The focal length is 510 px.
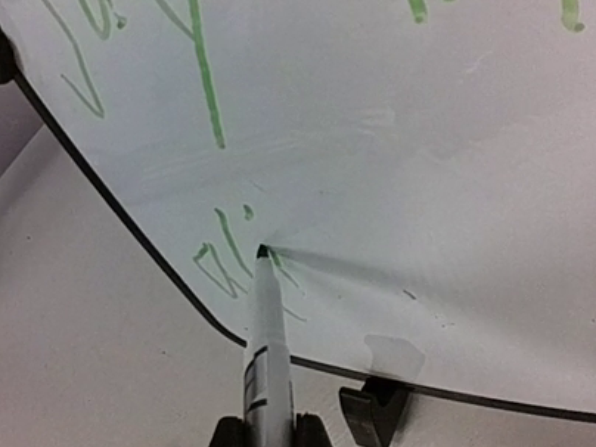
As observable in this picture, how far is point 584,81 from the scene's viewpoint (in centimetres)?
6.1

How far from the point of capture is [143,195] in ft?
0.495

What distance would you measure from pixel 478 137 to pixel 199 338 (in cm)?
20.6

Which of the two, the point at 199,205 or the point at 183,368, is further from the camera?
the point at 183,368

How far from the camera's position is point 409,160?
9.0 centimetres

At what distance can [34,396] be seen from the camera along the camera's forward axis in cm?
30.5

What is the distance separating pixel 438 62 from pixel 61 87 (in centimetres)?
10.3

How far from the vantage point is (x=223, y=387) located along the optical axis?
0.768ft

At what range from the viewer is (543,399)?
0.450 ft

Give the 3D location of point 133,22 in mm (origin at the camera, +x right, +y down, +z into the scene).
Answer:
(-34, -41, 94)

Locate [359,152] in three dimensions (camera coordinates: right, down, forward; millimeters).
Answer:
(12, -13, 95)

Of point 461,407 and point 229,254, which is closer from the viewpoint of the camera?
point 229,254

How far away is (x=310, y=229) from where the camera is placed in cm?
12.3

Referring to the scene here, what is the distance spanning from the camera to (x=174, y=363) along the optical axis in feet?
0.840

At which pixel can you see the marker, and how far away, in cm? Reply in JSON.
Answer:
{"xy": [261, 362], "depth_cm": 10.7}

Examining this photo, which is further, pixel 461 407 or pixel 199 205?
pixel 461 407

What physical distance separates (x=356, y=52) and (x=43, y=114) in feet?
0.362
